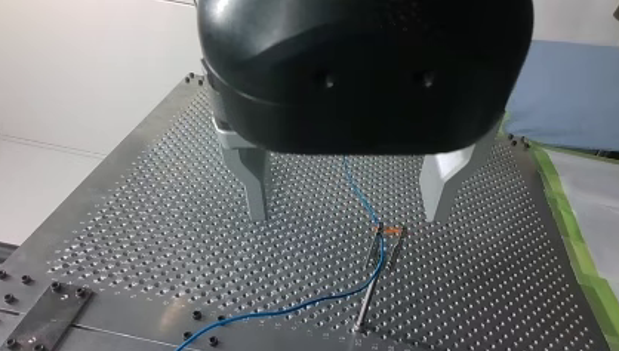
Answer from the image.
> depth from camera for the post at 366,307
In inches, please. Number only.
21.2
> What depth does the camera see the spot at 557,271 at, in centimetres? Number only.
69.3
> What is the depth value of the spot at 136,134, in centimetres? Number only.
85.1
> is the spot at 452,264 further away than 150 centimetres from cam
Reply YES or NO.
NO
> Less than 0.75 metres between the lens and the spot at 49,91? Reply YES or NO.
NO
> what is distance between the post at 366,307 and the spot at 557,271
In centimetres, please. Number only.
35.3
